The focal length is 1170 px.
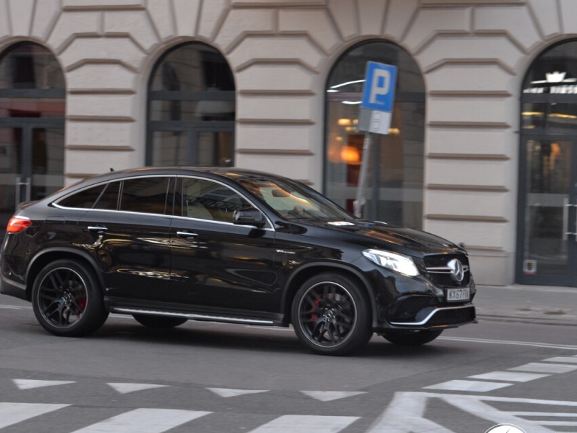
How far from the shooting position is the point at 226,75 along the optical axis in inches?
778

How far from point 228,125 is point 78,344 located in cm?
927

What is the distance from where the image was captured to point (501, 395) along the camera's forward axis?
27.9ft

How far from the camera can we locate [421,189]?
18626 mm

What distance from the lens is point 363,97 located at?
1502 centimetres

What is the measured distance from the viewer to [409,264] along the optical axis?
10.1 m

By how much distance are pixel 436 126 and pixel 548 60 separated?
193 centimetres

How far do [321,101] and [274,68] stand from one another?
0.95m

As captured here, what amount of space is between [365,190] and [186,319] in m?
8.30

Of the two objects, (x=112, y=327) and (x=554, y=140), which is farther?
(x=554, y=140)

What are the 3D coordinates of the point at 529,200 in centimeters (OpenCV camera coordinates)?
(367, -24, 1800)

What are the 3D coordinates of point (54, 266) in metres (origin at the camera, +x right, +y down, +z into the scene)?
(-2.30, 0.49, 11.46)

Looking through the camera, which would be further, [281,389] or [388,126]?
[388,126]

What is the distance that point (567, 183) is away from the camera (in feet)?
58.3

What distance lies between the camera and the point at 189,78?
20045mm

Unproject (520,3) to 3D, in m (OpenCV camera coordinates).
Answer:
(3.47, -3.19, 17.57)

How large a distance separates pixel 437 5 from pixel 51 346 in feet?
31.5

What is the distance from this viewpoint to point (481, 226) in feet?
58.8

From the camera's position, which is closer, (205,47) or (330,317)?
(330,317)

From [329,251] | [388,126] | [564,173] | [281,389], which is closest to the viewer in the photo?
[281,389]

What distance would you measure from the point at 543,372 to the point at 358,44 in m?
10.0

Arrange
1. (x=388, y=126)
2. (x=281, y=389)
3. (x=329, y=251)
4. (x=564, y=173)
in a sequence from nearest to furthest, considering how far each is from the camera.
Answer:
(x=281, y=389)
(x=329, y=251)
(x=388, y=126)
(x=564, y=173)

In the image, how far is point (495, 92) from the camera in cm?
1775
